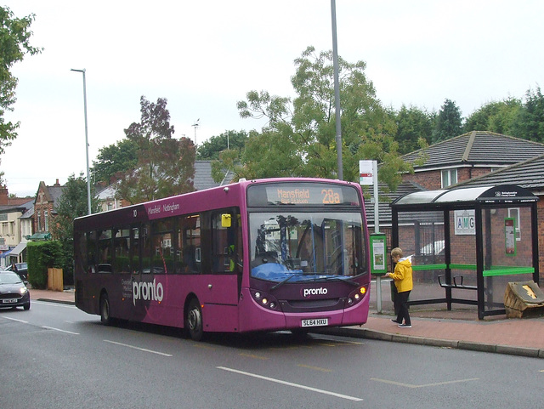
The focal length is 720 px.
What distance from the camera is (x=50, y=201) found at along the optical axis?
76.3 metres

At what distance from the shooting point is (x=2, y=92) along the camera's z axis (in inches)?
949

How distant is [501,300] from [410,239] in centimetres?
333

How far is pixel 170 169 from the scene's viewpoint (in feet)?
141

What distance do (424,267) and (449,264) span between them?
2.00ft

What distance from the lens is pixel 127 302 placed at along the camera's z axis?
1820 cm

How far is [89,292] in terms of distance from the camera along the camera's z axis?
2105 centimetres

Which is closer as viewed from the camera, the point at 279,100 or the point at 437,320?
the point at 437,320

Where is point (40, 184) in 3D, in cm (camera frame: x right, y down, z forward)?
(-2564, -216, 7994)

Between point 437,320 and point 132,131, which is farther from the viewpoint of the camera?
point 132,131

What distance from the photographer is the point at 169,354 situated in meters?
12.8

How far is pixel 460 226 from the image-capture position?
690 inches

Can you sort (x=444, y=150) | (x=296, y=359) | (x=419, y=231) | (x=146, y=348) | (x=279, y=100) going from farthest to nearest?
(x=444, y=150)
(x=279, y=100)
(x=419, y=231)
(x=146, y=348)
(x=296, y=359)

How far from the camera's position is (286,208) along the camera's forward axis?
42.5 feet

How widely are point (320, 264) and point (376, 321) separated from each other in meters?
3.56

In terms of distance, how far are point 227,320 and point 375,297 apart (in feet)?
32.5

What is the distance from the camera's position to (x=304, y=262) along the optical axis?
12.8 meters

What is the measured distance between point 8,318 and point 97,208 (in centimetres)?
2294

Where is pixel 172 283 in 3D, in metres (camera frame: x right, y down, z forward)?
(-2.14, 1.69, 15.45)

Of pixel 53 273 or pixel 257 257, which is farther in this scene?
pixel 53 273

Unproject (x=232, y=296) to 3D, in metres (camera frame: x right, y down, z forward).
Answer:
(-0.70, 1.63, 12.86)

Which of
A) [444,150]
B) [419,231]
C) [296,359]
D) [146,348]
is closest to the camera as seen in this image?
[296,359]

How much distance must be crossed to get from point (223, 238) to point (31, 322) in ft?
36.5
